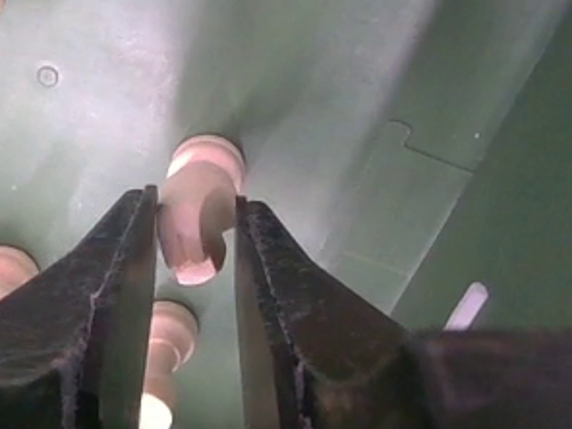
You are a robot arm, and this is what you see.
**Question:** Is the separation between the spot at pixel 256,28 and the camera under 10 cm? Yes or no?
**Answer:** no

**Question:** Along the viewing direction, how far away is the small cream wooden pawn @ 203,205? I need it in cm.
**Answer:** roughly 14.4 cm

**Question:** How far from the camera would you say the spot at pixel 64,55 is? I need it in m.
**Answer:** roughly 0.158 m

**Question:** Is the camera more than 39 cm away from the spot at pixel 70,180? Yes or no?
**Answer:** no

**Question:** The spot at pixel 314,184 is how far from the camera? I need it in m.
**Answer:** roughly 0.173 m

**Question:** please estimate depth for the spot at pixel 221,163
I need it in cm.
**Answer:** roughly 16.1 cm

